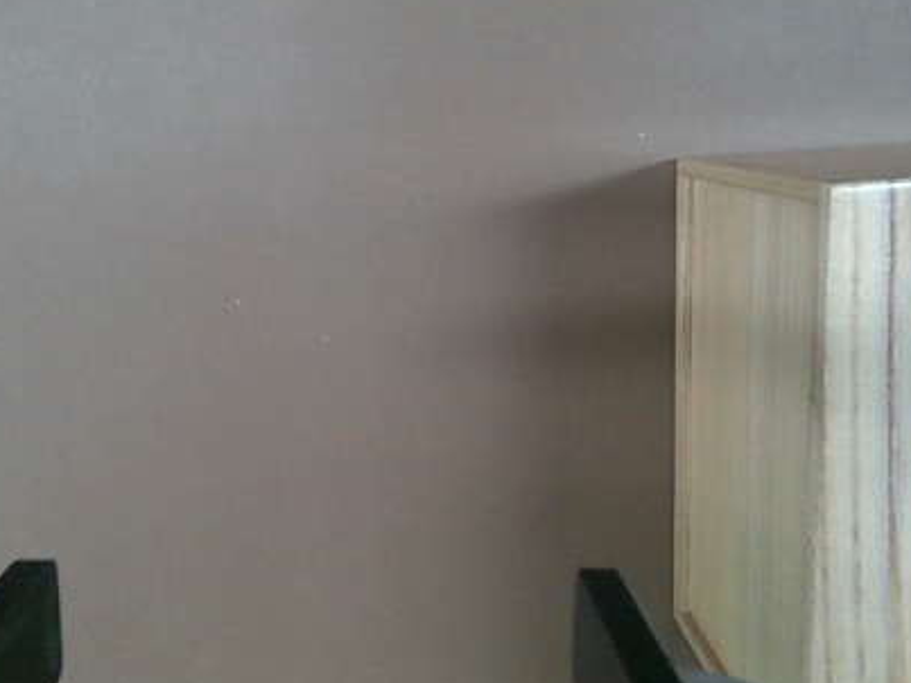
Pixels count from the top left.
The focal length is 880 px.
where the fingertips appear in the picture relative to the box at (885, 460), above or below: below
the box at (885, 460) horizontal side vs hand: right
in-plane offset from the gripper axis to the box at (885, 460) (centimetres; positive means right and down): 25, 4
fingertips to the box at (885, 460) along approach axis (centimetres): 25
